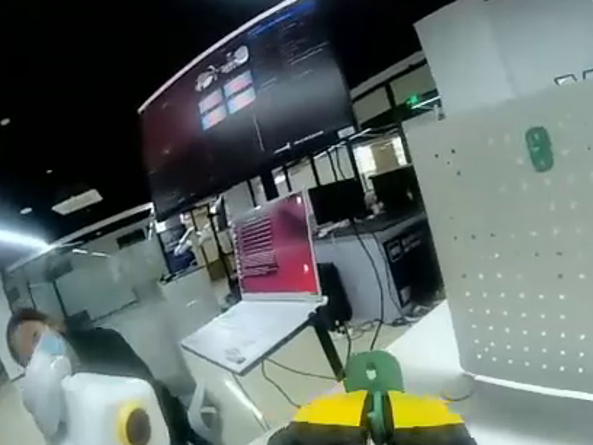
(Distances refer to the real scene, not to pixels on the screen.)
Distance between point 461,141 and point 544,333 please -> About 25.1cm.
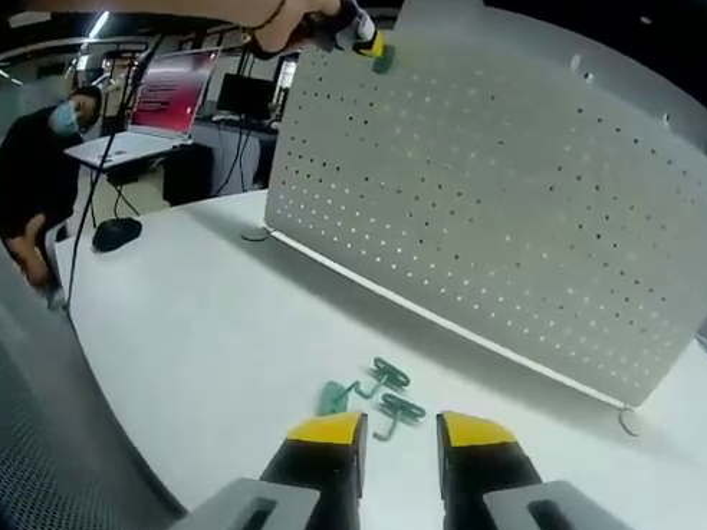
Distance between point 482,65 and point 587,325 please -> About 35.4cm.
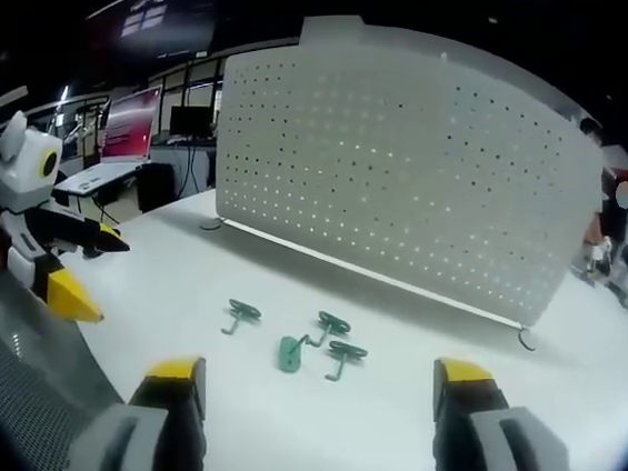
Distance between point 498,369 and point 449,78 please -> About 41.7cm.
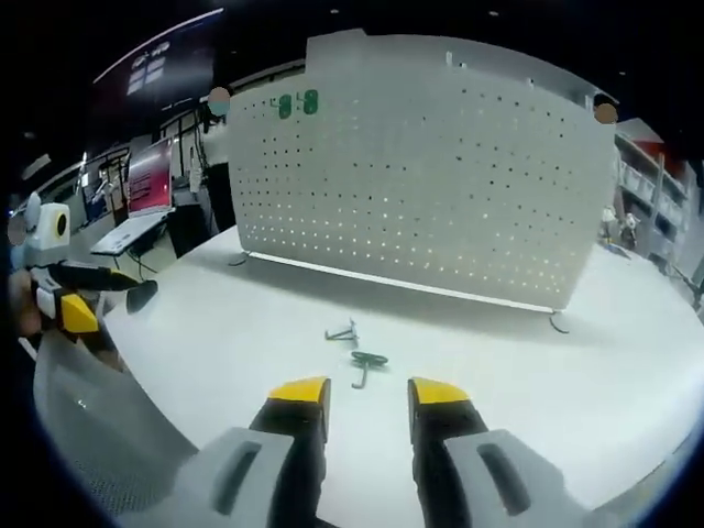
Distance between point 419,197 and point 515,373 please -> About 28.6cm.
